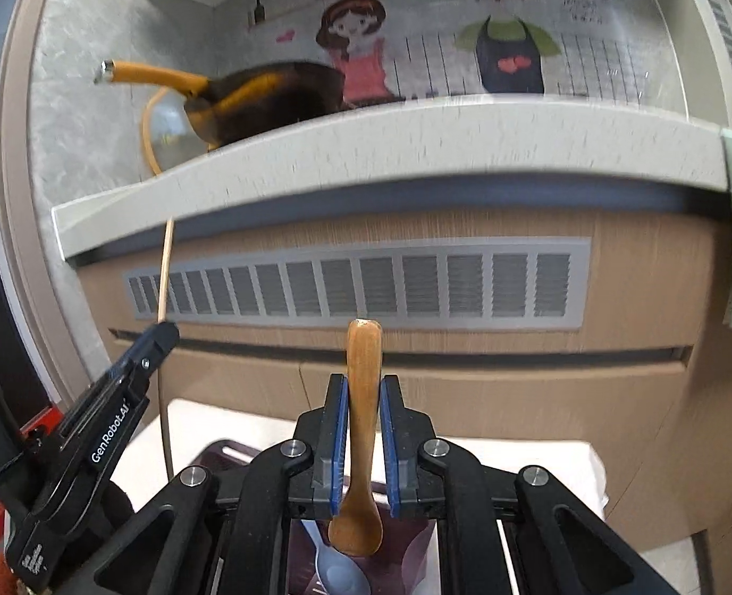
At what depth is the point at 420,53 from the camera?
0.634 meters

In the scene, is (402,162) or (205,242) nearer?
(402,162)

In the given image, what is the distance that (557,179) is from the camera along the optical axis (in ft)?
0.688

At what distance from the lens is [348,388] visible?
118 millimetres

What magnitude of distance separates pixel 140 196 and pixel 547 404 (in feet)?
1.636

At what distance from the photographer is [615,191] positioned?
0.195m

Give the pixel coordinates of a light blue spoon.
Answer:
(341, 578)

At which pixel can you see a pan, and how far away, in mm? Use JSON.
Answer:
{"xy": [258, 98], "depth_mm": 422}

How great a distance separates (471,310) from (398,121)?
0.164m

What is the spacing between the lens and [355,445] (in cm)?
11.3

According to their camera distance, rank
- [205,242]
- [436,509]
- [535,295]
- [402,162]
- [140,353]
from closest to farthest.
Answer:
[436,509]
[140,353]
[402,162]
[535,295]
[205,242]

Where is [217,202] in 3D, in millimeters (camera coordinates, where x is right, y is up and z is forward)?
(-139, 89, 276)

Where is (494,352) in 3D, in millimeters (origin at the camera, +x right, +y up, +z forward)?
(117, -49, 279)

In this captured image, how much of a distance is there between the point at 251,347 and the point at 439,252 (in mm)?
259

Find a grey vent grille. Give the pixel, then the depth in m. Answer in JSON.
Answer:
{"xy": [359, 285], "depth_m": 0.294}

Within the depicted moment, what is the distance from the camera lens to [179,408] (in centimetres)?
43.9

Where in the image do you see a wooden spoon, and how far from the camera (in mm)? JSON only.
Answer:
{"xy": [361, 418], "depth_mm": 114}

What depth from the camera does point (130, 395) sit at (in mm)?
114

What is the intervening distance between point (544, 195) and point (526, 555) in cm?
23.9

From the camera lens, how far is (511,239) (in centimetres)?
23.9
